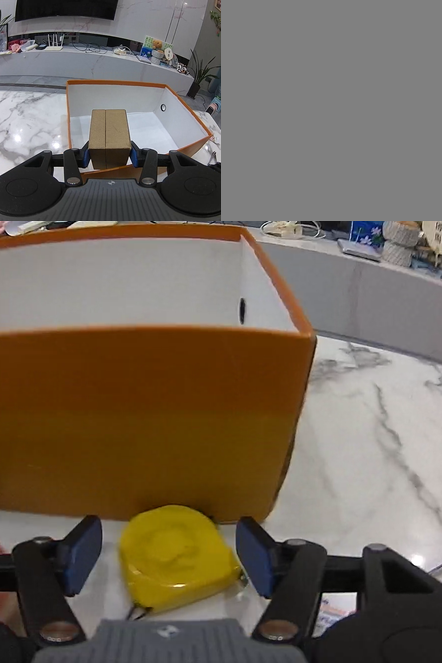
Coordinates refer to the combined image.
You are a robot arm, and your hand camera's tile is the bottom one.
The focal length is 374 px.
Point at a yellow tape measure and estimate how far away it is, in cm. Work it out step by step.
Position in the image: (173, 562)
Endpoints: (121, 575), (223, 537)
Size in the image = sqrt((223 - 121)^2 + (575 - 537)^2) = 109 px
Real size ≈ 4.7 cm
Depth = focal length * real size / size in the image = 374 * 4.7 / 109 = 16.1 cm
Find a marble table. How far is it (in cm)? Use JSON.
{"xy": [399, 458], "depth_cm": 23.6}
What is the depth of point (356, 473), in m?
0.23
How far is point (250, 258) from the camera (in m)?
0.25
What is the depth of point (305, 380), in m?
0.14
